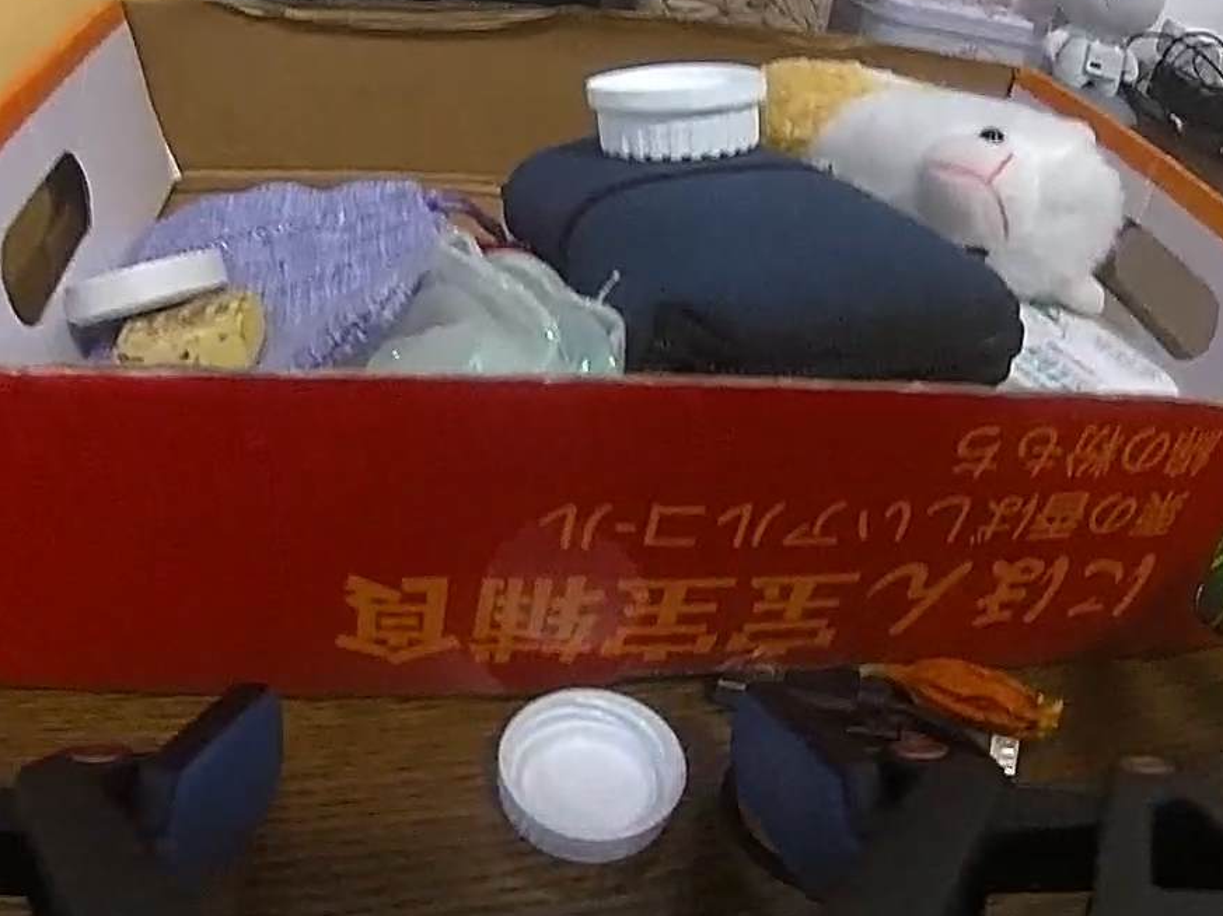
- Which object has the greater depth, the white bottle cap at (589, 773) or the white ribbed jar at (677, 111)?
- the white ribbed jar
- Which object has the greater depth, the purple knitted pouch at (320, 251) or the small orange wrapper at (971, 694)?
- the purple knitted pouch
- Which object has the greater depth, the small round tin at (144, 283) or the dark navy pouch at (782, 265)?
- the small round tin
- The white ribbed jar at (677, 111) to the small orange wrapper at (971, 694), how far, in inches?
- approx. 5.3 inches
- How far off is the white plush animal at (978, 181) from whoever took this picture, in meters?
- approx. 0.206 meters
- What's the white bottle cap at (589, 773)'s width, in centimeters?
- approx. 3.1 centimeters
